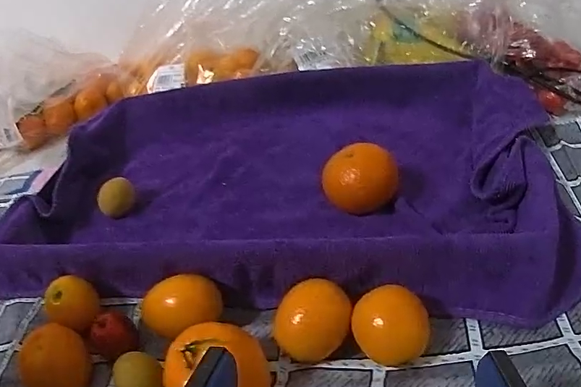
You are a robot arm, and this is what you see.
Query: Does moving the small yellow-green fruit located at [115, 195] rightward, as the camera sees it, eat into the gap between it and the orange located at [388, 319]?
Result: yes
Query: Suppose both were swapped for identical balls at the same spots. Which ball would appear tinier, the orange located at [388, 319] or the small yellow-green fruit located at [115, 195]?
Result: the small yellow-green fruit
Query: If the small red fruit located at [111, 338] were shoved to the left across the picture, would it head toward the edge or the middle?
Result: the edge
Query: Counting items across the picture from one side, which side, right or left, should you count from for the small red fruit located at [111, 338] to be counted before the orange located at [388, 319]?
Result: left
